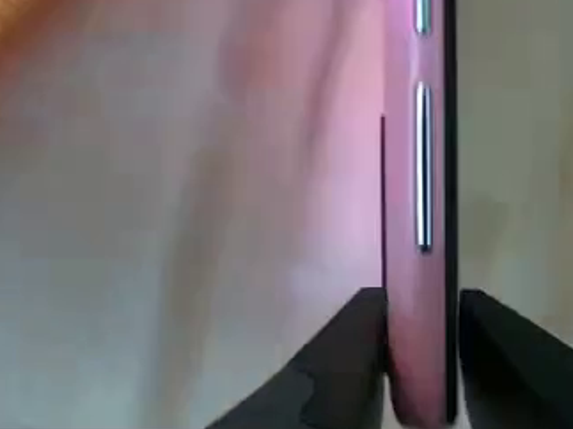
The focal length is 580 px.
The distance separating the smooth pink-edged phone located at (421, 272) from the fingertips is 2.7 centimeters.
